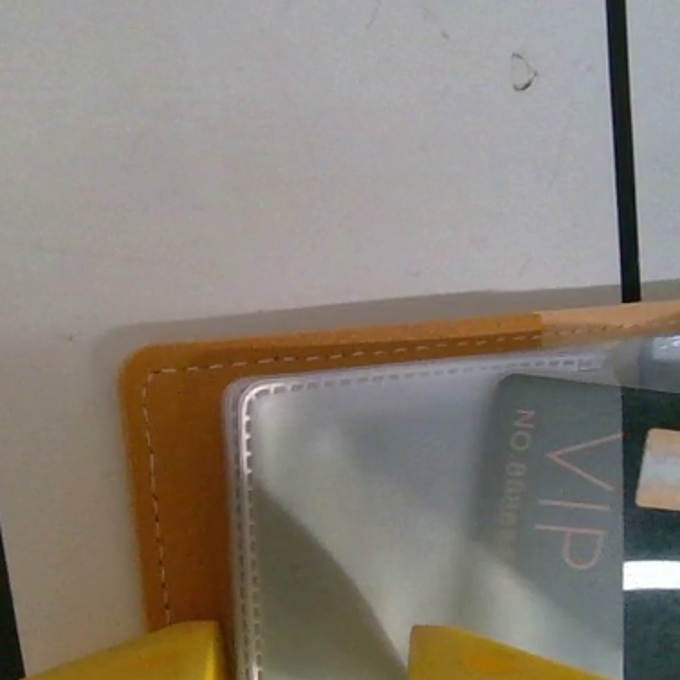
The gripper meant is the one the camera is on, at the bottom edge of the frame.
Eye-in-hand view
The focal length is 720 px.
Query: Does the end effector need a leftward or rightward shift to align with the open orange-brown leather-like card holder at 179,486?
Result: Left.
